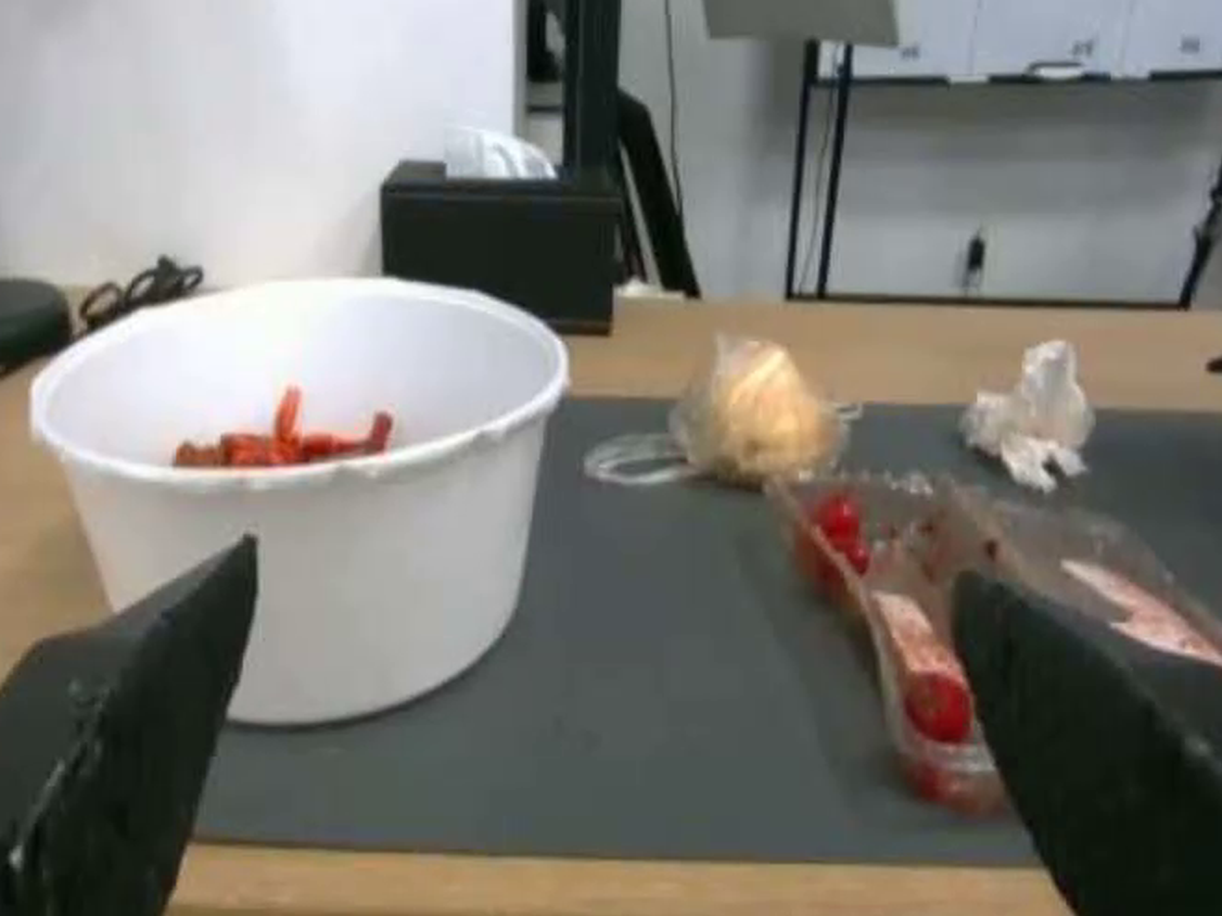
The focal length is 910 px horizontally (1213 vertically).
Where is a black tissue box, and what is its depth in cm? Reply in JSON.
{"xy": [534, 243], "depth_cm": 75.1}
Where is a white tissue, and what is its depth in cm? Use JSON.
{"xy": [1035, 429], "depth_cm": 55.9}
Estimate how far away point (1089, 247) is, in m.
3.061
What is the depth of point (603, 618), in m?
0.433
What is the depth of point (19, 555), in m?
0.479
